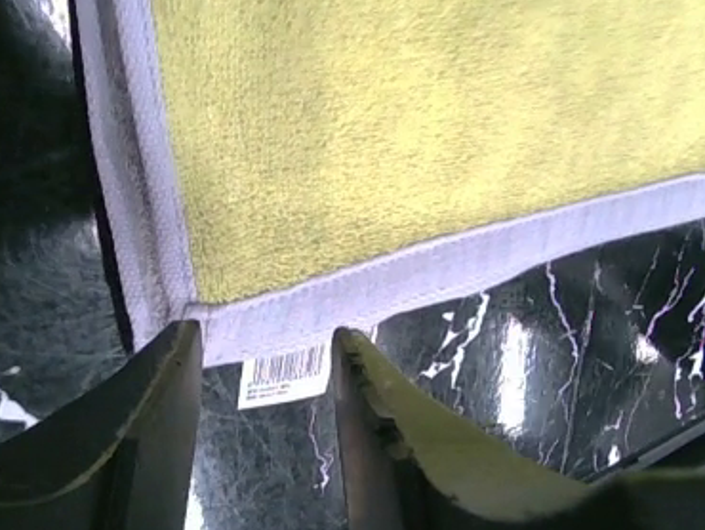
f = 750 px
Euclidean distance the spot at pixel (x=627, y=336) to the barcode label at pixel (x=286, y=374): 16.0 centimeters.
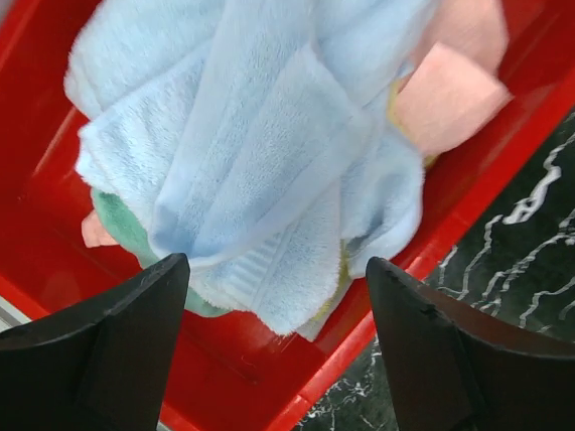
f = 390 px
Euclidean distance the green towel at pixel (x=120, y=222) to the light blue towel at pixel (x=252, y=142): 12.6 centimeters.
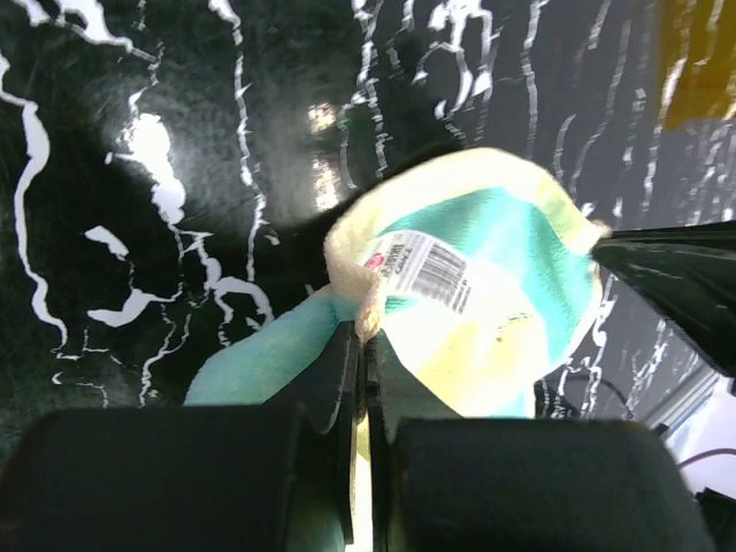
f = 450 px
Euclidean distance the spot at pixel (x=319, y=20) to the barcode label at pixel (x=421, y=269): 9.9 centimeters.
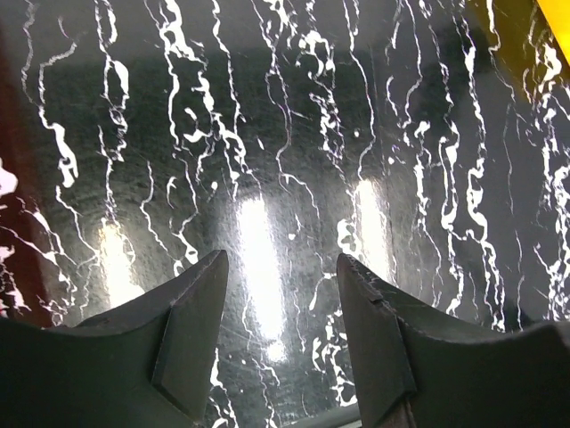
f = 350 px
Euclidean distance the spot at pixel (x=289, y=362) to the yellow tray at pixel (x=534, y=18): 49.3 centimeters.
